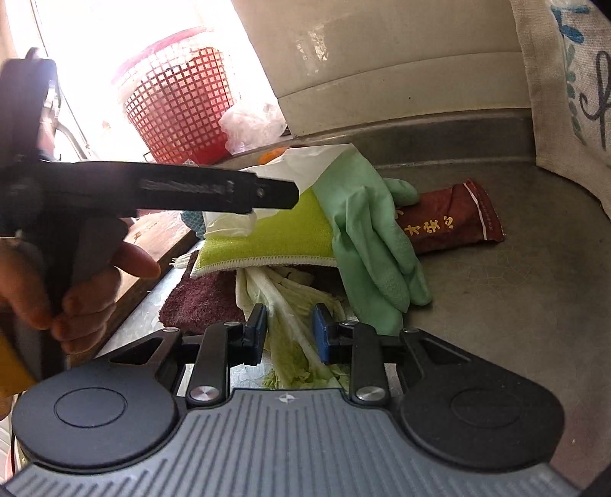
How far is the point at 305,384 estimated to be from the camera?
4.51 inches

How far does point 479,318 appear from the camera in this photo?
0.374 feet

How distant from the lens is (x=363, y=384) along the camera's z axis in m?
0.061

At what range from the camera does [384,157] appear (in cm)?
27.8

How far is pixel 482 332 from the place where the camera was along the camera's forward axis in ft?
0.353

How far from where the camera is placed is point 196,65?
1.068 ft

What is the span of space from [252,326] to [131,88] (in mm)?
369

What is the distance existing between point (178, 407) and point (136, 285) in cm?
26.3

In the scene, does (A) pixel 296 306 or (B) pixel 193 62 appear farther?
(B) pixel 193 62

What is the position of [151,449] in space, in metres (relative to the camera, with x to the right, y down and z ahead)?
(-0.027, 0.037, 0.037)

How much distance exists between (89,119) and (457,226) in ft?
3.672

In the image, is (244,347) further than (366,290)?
No

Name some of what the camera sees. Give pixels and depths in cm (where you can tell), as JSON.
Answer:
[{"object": "green rubber glove", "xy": [367, 229]}, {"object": "maroon cloth", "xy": [202, 298]}, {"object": "brown snack wrapper", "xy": [447, 222], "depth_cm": 16.1}, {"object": "yellow-green cloth", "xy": [275, 237]}, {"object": "steel counter", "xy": [516, 306], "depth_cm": 10.8}]

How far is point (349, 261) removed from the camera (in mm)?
143

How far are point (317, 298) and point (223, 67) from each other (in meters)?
0.392

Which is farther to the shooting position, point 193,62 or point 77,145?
point 77,145

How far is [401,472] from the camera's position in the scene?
0.034 meters

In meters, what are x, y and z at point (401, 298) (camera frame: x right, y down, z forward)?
(0.049, 0.025, 0.129)
